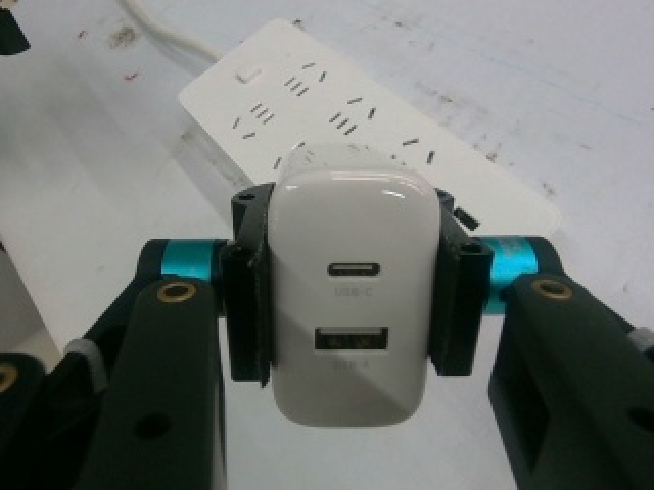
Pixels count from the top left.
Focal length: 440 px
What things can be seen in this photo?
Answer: charger, power strip, cable, gripper, white surface
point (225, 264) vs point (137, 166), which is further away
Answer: point (137, 166)
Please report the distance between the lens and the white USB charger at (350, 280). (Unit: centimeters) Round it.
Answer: 9 centimeters
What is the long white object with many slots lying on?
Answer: It is lying on a white, slightly dirty surface.
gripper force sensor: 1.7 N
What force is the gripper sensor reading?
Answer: The gripper force sensor reads 1.7 N.
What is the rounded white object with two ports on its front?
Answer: a USB charger
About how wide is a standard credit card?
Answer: about 8.6 cm
